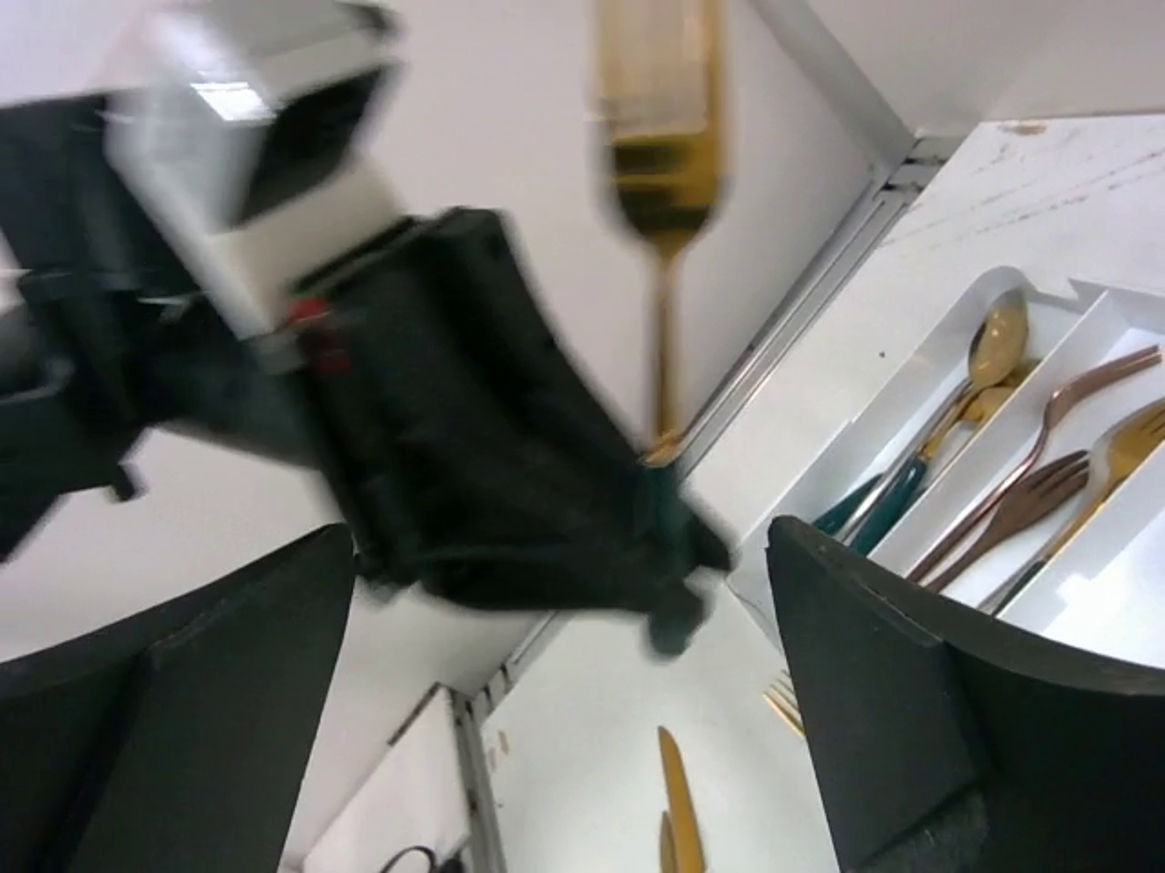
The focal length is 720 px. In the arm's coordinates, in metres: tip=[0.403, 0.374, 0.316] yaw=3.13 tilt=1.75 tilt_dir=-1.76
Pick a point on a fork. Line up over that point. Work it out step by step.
Fork: at (661, 71)
Going straight down, the gripper lands: below the picture
Error right in the picture ≈ 0.072 m
Error up in the picture ≈ 0.029 m
Picture right, in the arm's axes = (cos(yaw), sin(yaw)) = (cos(3.13), sin(3.13)) = (-1.000, 0.012)
Picture up, in the arm's axes = (-sin(yaw), cos(yaw)) = (-0.012, -1.000)
Move = error right × picture right + error up × picture up = 0.072 × (-1.000, 0.012) + 0.029 × (-0.012, -1.000) = (-0.072, -0.028) m
Target = tip + move = (0.403, 0.374) + (-0.072, -0.028) = (0.331, 0.346) m
Length of the move = √((-0.072)² + (-0.028)²) = 0.077 m
Already lined up (within 0.02 m)? 0.077 ≥ 0.02, so no
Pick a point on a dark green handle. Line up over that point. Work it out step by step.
Dark green handle: at (896, 501)
Going straight down, the gripper lands: below the picture
Error right in the picture ≈ 0.006 m
Error up in the picture ≈ 0.217 m
Picture right, in the arm's axes = (cos(yaw), sin(yaw)) = (cos(3.13), sin(3.13)) = (-1.000, 0.012)
Picture up, in the arm's axes = (-sin(yaw), cos(yaw)) = (-0.012, -1.000)
Move = error right × picture right + error up × picture up = 0.006 × (-1.000, 0.012) + 0.217 × (-0.012, -1.000) = (-0.009, -0.217) m
Target = tip + move = (0.403, 0.374) + (-0.009, -0.217) = (0.394, 0.157) m
Length of the move = √((-0.009)² + (-0.217)²) = 0.217 m
Already lined up (within 0.02 m)? 0.217 ≥ 0.02, so no
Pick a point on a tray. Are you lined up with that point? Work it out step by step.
Tray: at (1098, 601)
Going straight down, the gripper lands: below the picture
Error right in the picture ≈ 0.061 m
Error up in the picture ≈ 0.114 m
Picture right, in the arm's axes = (cos(yaw), sin(yaw)) = (cos(3.13), sin(3.13)) = (-1.000, 0.012)
Picture up, in the arm's axes = (-sin(yaw), cos(yaw)) = (-0.012, -1.000)
Move = error right × picture right + error up × picture up = 0.061 × (-1.000, 0.012) + 0.114 × (-0.012, -1.000) = (-0.062, -0.113) m
Target = tip + move = (0.403, 0.374) + (-0.062, -0.113) = (0.341, 0.261) m
Length of the move = √((-0.062)² + (-0.113)²) = 0.129 m
Lined up (within 0.02 m)? 0.129 ≥ 0.02, so no
